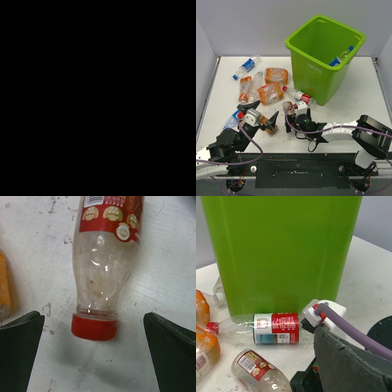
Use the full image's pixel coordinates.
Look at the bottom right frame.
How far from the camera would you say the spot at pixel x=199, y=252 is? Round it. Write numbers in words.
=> Seventy-two centimetres
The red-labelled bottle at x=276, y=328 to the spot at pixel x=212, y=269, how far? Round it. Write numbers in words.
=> Thirty-seven centimetres
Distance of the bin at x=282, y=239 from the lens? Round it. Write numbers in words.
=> Forty-one centimetres
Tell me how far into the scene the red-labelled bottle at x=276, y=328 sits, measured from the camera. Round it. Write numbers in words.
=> Forty-eight centimetres
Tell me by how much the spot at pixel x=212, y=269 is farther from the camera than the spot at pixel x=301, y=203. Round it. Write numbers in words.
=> Thirty-seven centimetres
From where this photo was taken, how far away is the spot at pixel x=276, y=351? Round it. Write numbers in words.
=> Fifty centimetres
